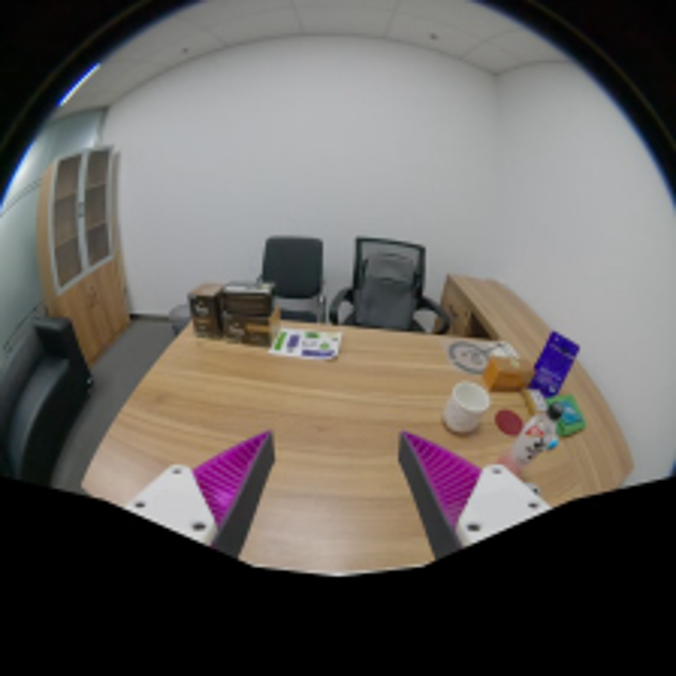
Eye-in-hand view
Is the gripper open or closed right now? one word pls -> open
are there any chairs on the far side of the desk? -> yes, two of them
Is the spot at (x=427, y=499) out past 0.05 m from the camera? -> Yes.
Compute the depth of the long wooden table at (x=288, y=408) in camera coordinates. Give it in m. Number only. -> 0.56
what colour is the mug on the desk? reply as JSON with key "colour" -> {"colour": "white"}
